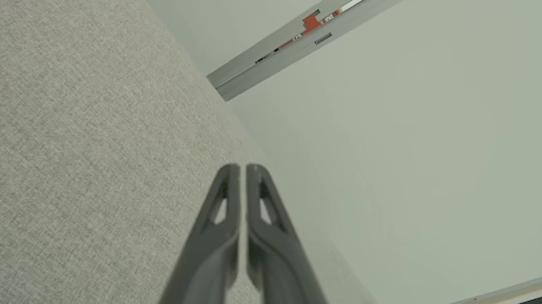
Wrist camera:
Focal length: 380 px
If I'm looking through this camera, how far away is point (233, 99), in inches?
Approx. 32.5 in.
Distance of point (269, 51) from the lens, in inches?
Approx. 30.1 in.
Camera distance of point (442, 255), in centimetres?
Approx. 109.3 cm.
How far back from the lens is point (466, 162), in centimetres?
Approx. 91.1 cm.
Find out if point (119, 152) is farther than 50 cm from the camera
No.
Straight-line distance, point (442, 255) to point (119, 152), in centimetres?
Approx. 106.7 cm.
